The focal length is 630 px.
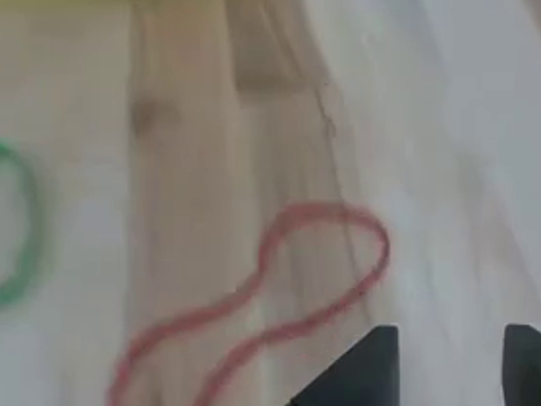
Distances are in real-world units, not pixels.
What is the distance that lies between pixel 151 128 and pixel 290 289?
0.313 feet

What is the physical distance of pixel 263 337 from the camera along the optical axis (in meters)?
0.200

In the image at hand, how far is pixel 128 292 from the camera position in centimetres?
22.0

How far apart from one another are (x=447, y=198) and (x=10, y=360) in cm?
15.2

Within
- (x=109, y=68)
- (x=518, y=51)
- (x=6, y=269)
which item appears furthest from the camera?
(x=109, y=68)

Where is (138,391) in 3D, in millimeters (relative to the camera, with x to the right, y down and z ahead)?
(-39, 57, 197)

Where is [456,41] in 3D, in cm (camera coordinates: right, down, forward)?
(8.0, -7.0, 26.5)

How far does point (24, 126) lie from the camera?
27.7cm

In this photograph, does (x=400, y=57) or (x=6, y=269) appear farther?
(x=400, y=57)

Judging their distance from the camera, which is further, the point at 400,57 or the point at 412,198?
the point at 400,57

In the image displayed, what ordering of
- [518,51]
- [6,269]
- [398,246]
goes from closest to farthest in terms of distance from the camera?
1. [398,246]
2. [6,269]
3. [518,51]

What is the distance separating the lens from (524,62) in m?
0.251

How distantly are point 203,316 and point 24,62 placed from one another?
158mm

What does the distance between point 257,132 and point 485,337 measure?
120 millimetres

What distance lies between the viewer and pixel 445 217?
0.213 meters

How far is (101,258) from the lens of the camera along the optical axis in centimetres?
23.0

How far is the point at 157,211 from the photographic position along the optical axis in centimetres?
23.8

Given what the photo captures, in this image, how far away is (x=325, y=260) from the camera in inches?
8.36

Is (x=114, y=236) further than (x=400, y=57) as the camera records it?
No

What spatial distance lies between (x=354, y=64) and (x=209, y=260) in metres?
0.106

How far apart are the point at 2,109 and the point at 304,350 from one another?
17.0cm

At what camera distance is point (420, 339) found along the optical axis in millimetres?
189

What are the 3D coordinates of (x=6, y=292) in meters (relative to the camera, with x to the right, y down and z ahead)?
(-0.086, 0.031, 0.229)
